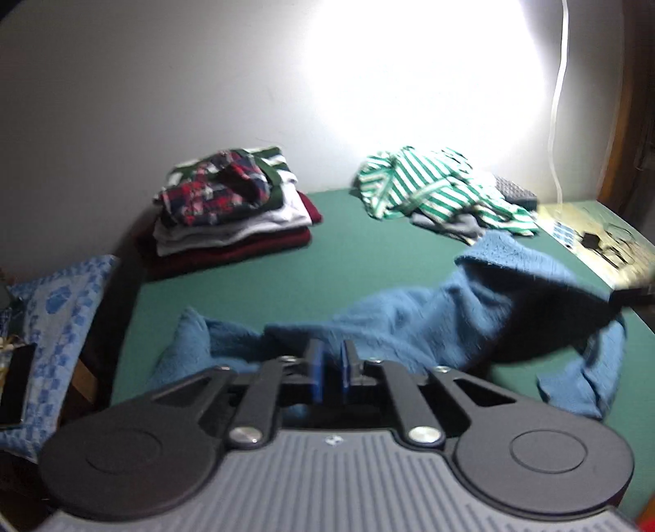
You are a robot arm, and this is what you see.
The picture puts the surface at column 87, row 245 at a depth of twenty-one inches.
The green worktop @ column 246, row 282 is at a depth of seventeen inches.
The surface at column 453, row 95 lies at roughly twenty-five inches from the camera.
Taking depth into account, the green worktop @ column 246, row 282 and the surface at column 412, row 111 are twenty-one inches apart.
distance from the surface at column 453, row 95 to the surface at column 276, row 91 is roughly seventeen inches
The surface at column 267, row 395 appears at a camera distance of three inches.
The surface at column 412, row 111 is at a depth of twenty-five inches.
